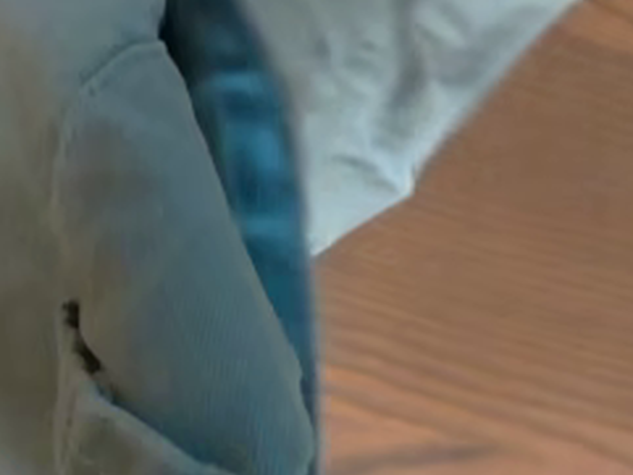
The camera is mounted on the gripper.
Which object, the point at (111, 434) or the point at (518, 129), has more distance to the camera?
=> The point at (518, 129)
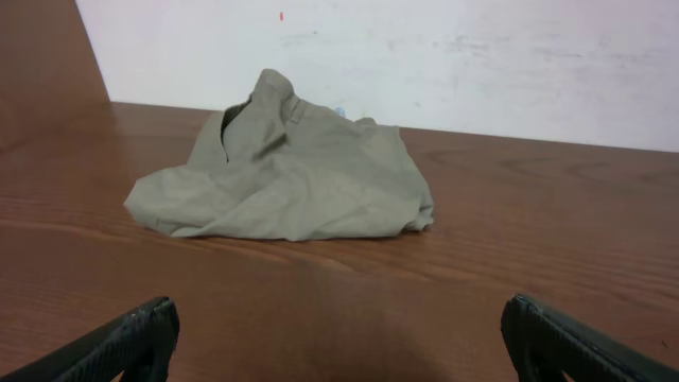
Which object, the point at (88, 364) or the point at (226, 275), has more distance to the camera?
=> The point at (226, 275)
